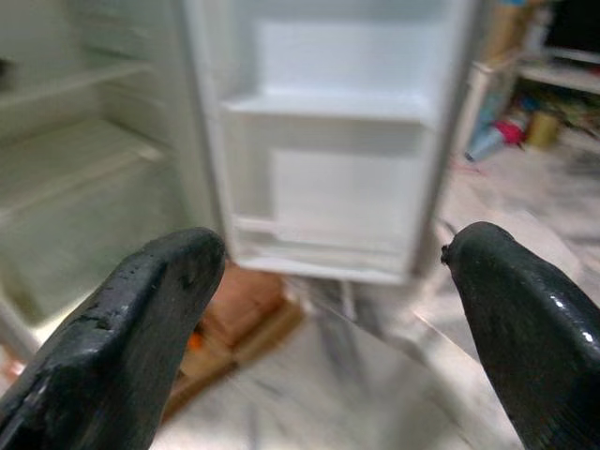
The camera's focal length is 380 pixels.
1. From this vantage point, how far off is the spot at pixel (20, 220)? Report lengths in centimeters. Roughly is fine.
50 cm, roughly.
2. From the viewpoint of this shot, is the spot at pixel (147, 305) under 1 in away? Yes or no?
No.
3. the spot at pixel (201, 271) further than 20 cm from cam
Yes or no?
No.
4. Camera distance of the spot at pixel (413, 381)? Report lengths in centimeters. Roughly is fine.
That's 86 cm.
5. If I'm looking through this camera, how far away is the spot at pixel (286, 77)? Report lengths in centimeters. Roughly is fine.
Depth: 56 cm.
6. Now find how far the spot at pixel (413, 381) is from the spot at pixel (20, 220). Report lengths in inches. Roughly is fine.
Straight line: 32 in.
